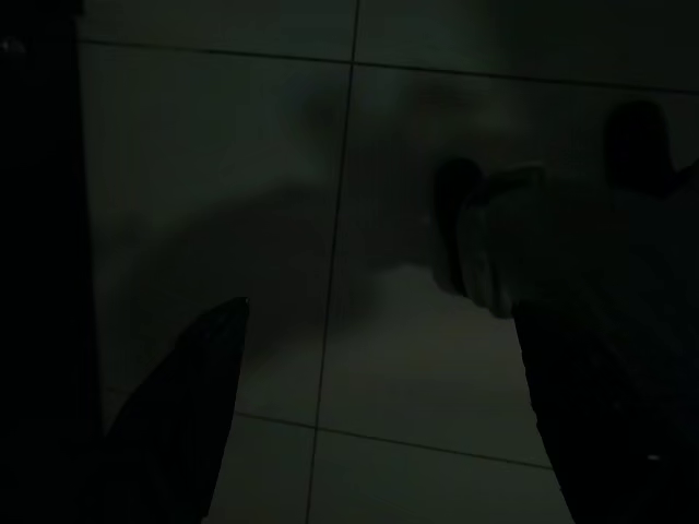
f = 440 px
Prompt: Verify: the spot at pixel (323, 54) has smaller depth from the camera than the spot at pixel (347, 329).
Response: yes

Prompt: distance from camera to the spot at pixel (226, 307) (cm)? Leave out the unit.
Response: 9.8

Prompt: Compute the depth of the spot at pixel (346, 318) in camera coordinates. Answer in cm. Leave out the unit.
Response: 62.0

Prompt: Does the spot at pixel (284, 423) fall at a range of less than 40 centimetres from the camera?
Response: no

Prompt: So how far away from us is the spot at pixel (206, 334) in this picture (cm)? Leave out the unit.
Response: 8.5

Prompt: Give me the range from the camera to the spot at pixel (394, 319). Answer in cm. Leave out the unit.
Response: 61.4

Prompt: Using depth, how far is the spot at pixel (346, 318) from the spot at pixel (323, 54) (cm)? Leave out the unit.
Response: 34.7

